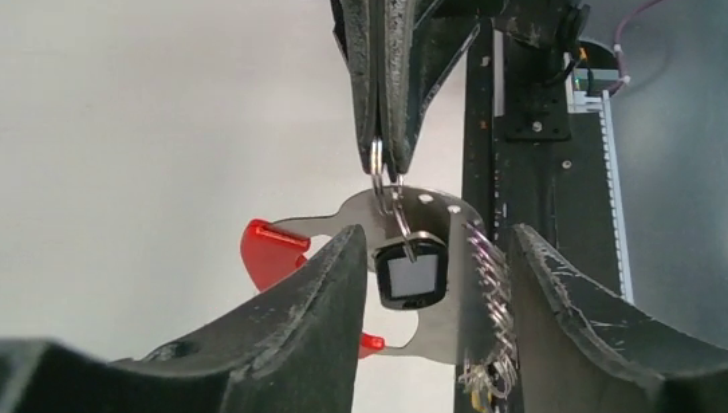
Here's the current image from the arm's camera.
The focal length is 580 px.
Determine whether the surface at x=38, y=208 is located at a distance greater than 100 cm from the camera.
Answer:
no
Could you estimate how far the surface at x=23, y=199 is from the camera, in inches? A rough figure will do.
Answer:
27 in
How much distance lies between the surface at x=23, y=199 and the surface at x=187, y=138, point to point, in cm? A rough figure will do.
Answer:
18 cm
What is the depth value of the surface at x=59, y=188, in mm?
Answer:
675 mm
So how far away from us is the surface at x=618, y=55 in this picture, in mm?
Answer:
632 mm
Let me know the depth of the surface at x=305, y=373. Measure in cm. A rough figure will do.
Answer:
8 cm
